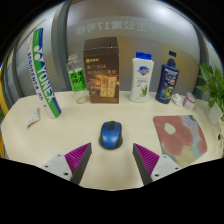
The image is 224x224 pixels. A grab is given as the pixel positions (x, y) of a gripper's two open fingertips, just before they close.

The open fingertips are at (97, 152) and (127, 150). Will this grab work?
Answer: No

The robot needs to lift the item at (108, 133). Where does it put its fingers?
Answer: [[98, 132], [127, 139]]

